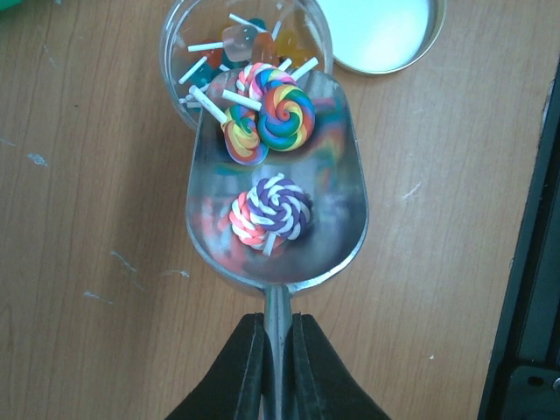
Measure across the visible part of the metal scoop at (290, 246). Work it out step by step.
True span ≈ 5.1 cm
Edges: (209, 263), (366, 231)
Apparent span = √((366 − 209)² + (263 − 231)²) = 160 px
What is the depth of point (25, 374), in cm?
22.5
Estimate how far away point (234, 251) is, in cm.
11.8
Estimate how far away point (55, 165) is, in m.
0.219
